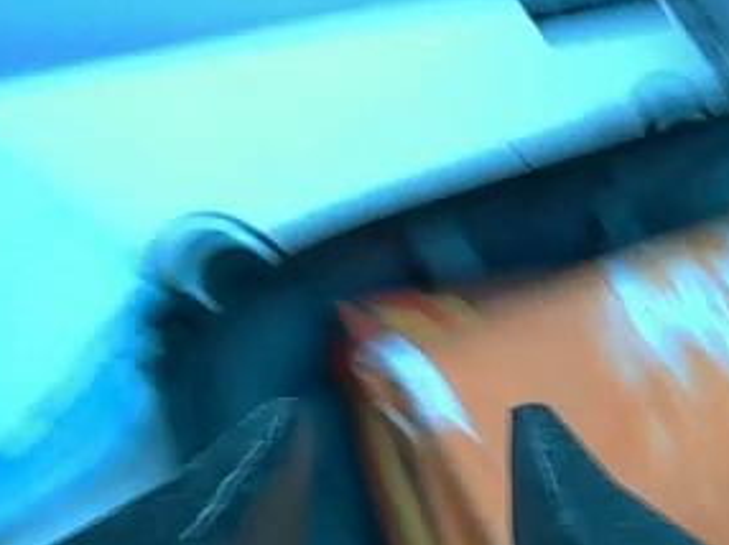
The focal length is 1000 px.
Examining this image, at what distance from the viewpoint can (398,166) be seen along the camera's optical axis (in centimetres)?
55.6

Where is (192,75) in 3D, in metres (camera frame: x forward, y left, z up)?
(0.553, 0.092, 0.106)

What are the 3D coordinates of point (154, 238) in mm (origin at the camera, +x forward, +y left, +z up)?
(495, 101, 16)

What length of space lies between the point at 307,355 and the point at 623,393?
0.433 ft

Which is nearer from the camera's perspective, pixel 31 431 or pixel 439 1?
pixel 31 431

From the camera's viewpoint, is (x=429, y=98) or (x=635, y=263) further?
(x=429, y=98)

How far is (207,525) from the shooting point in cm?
10.4

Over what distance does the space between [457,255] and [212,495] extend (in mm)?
324

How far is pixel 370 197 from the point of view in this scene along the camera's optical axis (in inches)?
21.27

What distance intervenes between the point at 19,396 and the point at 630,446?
24.6 centimetres

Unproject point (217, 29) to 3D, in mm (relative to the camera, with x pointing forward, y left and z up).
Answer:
(564, 79, 134)

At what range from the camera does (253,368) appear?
38.8 centimetres

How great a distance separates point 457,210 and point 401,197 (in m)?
0.024

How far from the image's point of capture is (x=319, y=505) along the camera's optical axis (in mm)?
410

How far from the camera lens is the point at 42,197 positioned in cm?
46.9

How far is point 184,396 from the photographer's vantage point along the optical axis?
36.4cm

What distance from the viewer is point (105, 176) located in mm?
506

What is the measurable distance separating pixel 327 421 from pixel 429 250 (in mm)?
83

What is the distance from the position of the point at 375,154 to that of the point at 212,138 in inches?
3.48

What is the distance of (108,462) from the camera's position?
41.3cm

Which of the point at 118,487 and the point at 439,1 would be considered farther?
the point at 439,1
